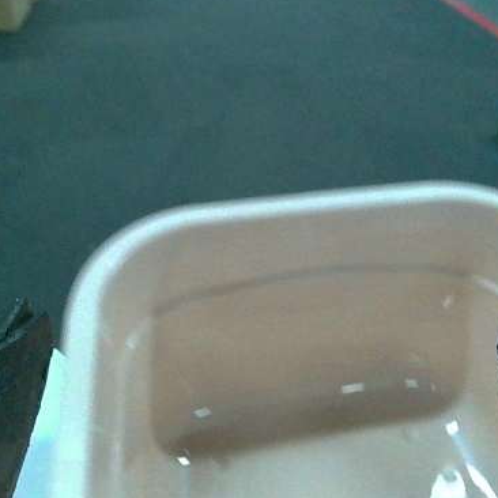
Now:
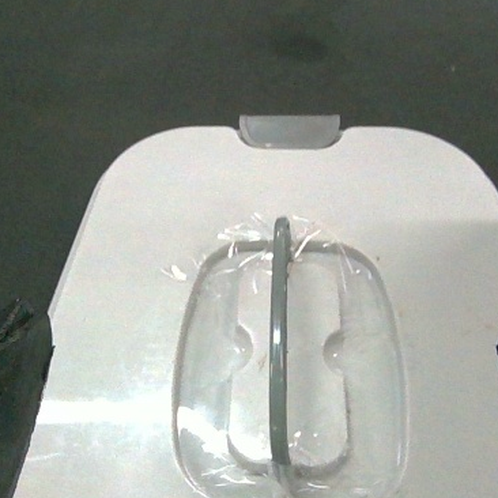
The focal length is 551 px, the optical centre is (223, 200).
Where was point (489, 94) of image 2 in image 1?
hidden
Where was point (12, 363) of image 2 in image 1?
on the gripper
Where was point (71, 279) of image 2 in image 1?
out of view
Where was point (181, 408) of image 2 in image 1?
out of view
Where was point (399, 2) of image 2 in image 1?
[71, 172]
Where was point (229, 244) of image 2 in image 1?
out of view
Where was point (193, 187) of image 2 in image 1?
out of view
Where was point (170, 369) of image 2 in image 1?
out of view
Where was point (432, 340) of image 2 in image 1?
out of view
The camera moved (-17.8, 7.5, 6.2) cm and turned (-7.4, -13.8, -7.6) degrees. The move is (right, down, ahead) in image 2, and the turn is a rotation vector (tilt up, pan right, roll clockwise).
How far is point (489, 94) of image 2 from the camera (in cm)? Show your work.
Match in image 1: hidden, so can't triangulate
Depth: about 40.4 cm
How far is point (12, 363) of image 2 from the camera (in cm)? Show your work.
Match in image 1: it moves with the camera, so can't triangulate
Depth: about 8.6 cm
